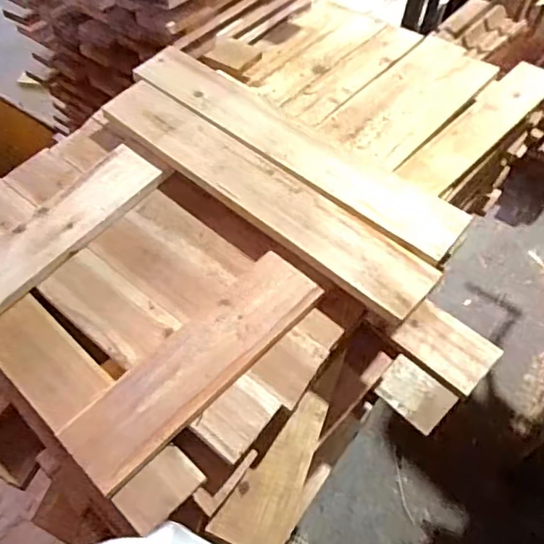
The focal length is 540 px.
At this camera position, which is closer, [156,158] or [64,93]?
[156,158]

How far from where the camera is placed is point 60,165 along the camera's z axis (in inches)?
28.06

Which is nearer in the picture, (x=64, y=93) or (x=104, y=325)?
(x=104, y=325)

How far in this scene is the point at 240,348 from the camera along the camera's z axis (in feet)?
1.96

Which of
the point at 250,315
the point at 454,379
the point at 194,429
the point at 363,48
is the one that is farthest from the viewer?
the point at 363,48

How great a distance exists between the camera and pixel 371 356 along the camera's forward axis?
29.00 inches

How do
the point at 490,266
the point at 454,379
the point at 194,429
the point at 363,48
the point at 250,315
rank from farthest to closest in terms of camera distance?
the point at 490,266, the point at 363,48, the point at 454,379, the point at 250,315, the point at 194,429

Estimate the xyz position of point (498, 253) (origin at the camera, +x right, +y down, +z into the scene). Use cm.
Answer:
(69.6, -6.0, 184.6)

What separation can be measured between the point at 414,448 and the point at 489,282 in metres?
0.63

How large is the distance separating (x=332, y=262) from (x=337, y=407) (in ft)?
0.64

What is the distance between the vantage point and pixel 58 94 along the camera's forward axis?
129.1 centimetres

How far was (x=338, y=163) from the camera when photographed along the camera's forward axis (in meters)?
0.71

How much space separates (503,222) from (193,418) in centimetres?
161.1

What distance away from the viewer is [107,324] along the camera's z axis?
0.61 metres

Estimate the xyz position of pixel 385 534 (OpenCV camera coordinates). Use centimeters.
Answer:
(24.6, 59.3, 128.8)

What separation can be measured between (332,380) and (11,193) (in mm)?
489

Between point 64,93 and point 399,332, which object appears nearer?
point 399,332

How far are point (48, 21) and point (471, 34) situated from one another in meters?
1.45

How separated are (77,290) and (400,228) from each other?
1.282 ft

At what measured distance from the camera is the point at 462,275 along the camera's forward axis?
5.834ft

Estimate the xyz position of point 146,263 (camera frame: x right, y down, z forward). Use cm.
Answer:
(-15.8, -1.1, 66.1)

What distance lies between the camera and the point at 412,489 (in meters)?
1.35

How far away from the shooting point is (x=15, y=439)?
23.97 inches
